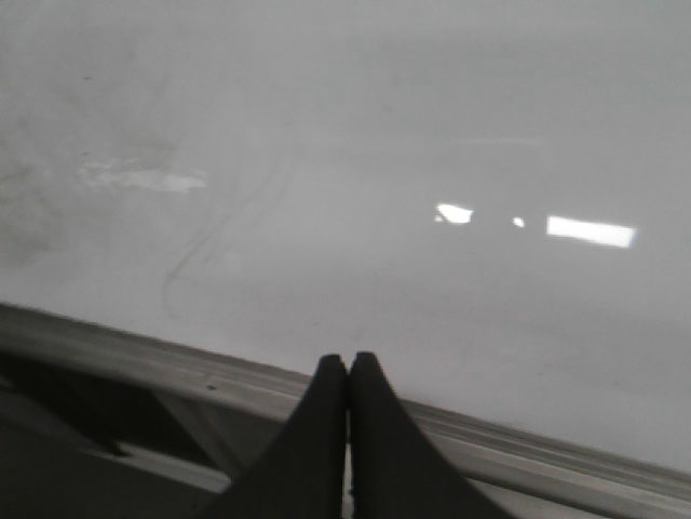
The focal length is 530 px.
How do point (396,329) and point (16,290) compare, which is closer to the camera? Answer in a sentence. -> Pretty sure it's point (396,329).
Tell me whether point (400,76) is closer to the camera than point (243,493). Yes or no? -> No
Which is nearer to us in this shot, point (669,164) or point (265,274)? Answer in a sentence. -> The nearer one is point (669,164).
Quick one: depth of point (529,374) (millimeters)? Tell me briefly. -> Roughly 178 millimeters.
